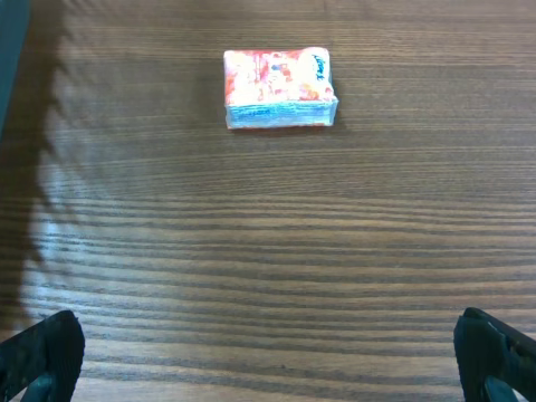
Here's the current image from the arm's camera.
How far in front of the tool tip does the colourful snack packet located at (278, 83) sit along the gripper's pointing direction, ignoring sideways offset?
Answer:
177 mm
